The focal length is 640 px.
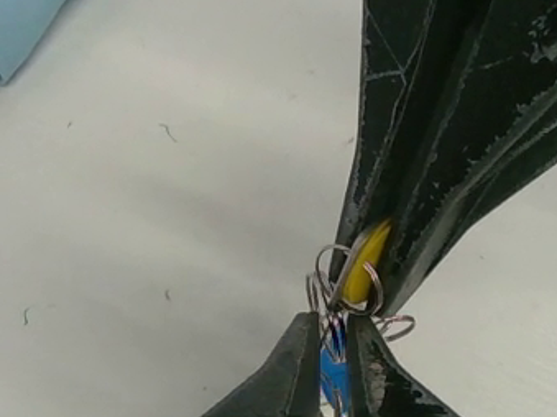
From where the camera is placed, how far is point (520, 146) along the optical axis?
0.12 metres

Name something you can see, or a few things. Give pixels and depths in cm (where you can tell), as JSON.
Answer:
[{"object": "keyring", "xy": [332, 376]}, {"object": "yellow-tagged key", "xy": [365, 255], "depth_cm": 12.5}]

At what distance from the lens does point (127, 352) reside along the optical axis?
1.039 feet

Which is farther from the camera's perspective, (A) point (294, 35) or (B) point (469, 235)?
(A) point (294, 35)

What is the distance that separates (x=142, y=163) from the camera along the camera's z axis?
38.4 cm

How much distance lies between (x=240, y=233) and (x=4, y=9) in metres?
0.20

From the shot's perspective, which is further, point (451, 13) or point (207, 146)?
point (207, 146)

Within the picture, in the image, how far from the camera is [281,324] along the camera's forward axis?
32.8 cm

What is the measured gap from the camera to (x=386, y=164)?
0.377ft

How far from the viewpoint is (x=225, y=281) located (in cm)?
34.1

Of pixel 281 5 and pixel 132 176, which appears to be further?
pixel 281 5

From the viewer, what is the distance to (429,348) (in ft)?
1.06

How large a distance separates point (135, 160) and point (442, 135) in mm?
302

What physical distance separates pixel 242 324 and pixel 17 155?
16.7cm

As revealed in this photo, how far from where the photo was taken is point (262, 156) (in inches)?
15.38

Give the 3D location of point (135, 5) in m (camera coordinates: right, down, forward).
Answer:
(-0.098, -0.140, 0.462)

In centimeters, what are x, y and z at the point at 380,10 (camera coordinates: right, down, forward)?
(1.6, -3.1, 10.1)

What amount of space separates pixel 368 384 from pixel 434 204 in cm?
3.5
